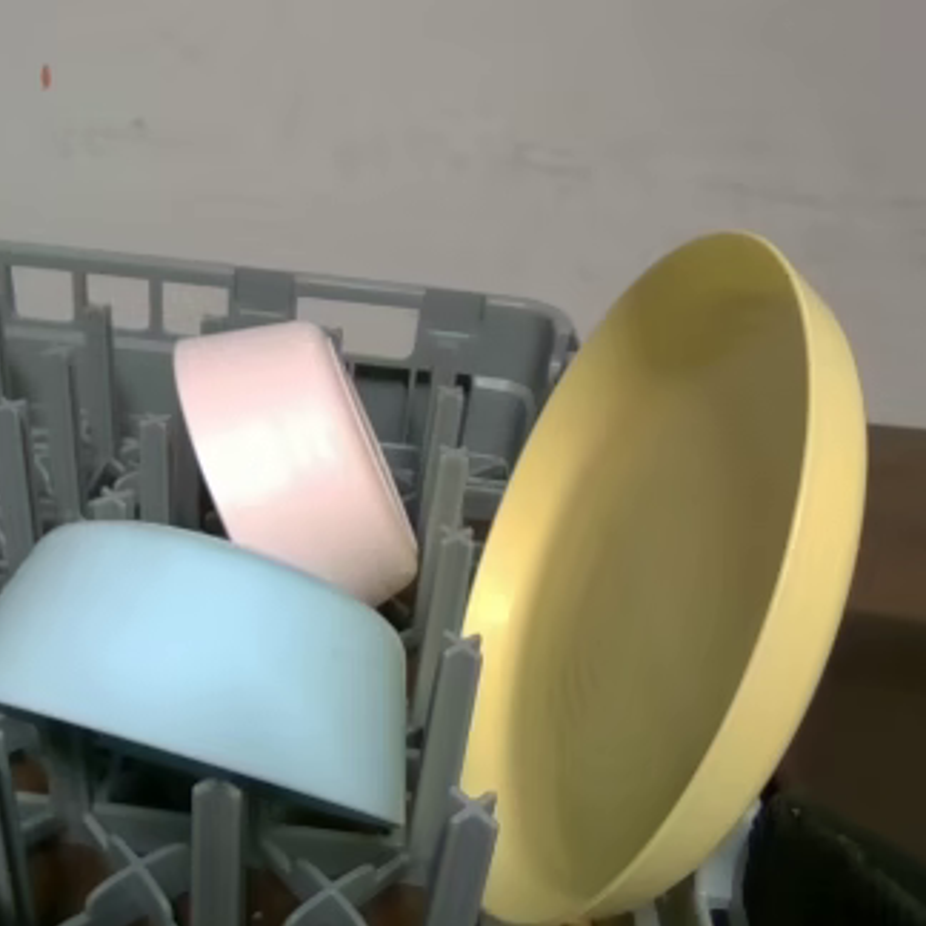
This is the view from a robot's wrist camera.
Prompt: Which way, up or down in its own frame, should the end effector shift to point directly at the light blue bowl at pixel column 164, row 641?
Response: Move the gripper down.

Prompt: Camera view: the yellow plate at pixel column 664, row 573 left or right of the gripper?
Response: Easy: right.

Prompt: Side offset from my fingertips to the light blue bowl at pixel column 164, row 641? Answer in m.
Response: About 0.035 meters to the left.

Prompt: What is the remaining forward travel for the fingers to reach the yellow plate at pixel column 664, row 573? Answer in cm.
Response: The yellow plate at pixel column 664, row 573 is 15.2 centimeters ahead.

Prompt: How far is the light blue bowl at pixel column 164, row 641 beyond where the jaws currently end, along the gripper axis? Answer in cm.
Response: About 8.8 centimeters along the axis.

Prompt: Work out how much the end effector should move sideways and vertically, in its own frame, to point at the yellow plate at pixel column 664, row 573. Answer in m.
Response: Go 0.090 meters to the right and 0.054 meters down.

